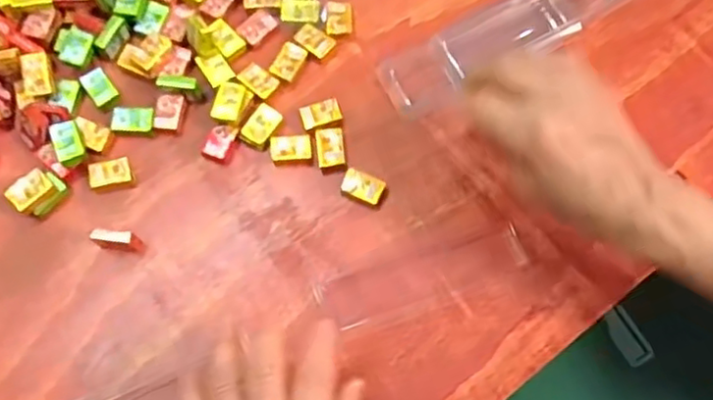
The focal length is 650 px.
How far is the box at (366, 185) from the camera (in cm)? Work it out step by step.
Endpoints: (342, 179), (384, 195)
Actual size ≈ 2.9 cm
Size in pixels = sqrt((384 - 342)^2 + (195 - 179)^2) = 45 px
Depth = focal length * actual size / size in pixels = 650 * 2.9 / 45 = 41.9 cm
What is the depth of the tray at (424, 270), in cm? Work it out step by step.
Endpoints: (322, 314), (522, 244)
Actual size ≈ 13.0 cm
Size in pixels = sqrt((522 - 322)^2 + (314 - 244)^2) = 212 px
Depth = focal length * actual size / size in pixels = 650 * 13.0 / 212 = 39.9 cm
